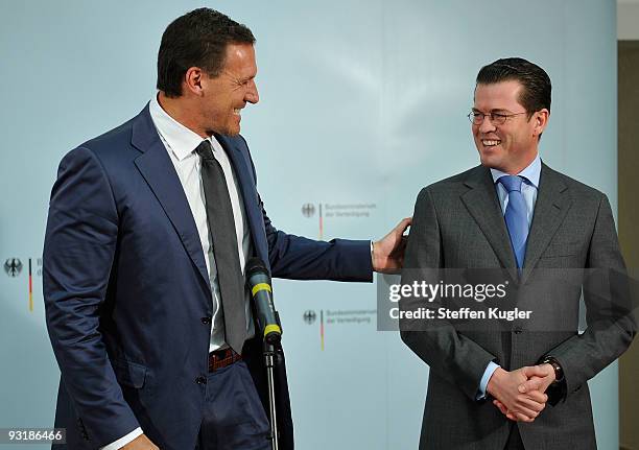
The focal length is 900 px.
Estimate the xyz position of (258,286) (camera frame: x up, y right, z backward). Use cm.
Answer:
(-15, -15, -223)

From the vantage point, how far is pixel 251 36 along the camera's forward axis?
2514 millimetres

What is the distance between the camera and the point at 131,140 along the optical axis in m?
2.34

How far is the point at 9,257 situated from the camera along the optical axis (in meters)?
3.84

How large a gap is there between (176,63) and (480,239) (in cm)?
96

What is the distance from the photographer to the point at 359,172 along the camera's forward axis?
13.5 ft

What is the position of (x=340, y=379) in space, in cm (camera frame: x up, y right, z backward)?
(-72, 10, -415)

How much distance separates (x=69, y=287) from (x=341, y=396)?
220cm

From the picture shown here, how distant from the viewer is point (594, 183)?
4.29 meters

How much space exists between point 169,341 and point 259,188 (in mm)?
1828

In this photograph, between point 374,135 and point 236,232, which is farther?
point 374,135

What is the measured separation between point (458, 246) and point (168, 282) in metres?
0.80

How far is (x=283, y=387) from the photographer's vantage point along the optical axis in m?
2.49

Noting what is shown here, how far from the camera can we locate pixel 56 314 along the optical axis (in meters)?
2.16

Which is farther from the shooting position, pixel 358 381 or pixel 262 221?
pixel 358 381

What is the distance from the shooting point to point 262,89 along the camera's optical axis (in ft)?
13.2

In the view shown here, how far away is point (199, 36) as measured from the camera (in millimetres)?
2416

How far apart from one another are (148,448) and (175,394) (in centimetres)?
16

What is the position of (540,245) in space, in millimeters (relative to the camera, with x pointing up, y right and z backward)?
(-57, 599, -2430)

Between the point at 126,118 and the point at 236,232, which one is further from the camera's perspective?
the point at 126,118

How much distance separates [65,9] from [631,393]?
3.19m
